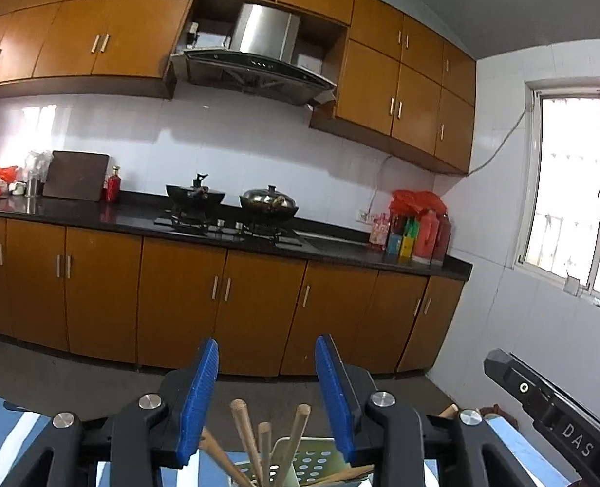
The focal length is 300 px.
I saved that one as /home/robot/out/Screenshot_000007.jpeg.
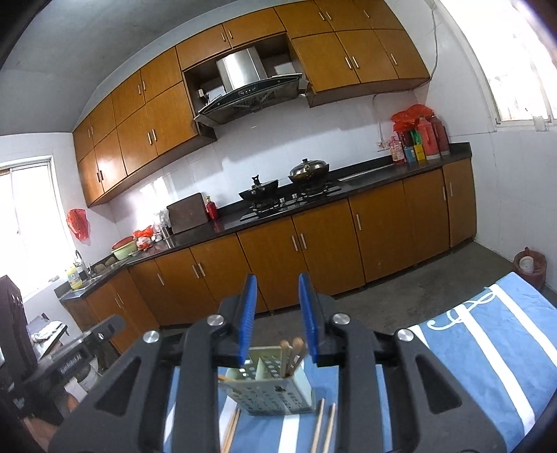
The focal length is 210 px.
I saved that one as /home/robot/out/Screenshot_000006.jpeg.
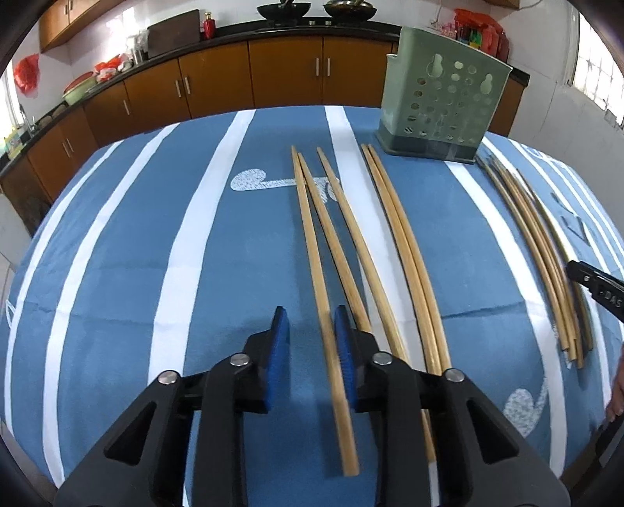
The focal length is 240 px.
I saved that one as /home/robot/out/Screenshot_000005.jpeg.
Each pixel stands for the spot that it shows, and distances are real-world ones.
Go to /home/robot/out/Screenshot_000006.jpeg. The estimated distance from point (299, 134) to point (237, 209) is 2.8 ft.
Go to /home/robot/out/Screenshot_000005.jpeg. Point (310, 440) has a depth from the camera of 0.3 ft.
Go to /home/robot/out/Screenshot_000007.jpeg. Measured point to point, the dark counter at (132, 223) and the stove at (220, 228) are 1.4 ft apart.
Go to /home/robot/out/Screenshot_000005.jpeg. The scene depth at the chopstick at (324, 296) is 0.4 ft.
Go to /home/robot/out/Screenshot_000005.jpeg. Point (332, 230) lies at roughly 0.5 ft from the camera.
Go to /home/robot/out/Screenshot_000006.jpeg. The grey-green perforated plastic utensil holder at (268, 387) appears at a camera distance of 0.8 ft.
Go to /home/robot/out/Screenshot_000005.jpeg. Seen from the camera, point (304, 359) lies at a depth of 0.4 ft.
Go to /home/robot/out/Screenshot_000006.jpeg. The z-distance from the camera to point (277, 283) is 4.8 ft.
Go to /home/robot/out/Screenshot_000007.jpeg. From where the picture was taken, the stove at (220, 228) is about 4.6 ft away.
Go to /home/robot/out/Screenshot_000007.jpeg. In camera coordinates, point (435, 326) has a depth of 5.8 ft.
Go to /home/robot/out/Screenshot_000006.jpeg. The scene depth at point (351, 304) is 4.5 ft.
